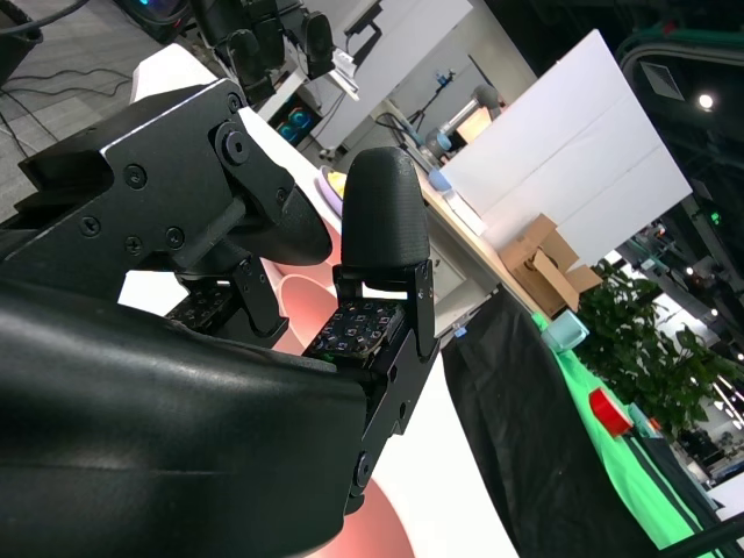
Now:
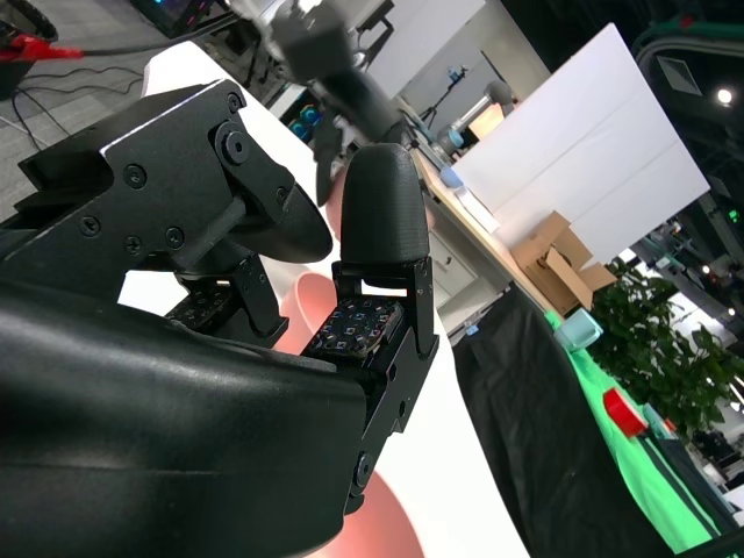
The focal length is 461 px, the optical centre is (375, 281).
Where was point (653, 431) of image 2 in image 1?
[638, 430]
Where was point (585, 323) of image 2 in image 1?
[571, 325]
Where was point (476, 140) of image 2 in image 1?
[464, 143]
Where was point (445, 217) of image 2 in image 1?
[434, 220]
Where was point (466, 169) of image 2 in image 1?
[454, 172]
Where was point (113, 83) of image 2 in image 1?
[99, 85]
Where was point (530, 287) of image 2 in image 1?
[518, 289]
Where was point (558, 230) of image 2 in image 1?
[545, 233]
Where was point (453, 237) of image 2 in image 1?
[442, 240]
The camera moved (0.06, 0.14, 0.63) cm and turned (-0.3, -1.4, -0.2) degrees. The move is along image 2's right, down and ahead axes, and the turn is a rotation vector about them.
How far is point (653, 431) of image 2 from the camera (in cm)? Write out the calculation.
Match in image 1: (638, 430)
Lens distortion: small
Corrected for the turn = (638, 430) rotated by (0.3, 1.4, 0.2) degrees = (652, 430)
Shift in x = 652 - 653 = -1 px, too small to triangulate
Estimated depth ≈ 117.1 cm
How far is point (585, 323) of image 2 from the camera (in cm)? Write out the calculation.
Match in image 1: (571, 325)
Lens distortion: small
Corrected for the turn = (571, 325) rotated by (0.3, 1.4, 0.2) degrees = (584, 324)
Shift in x = 584 - 585 = -1 px, too small to triangulate
Estimated depth ≈ 109.7 cm
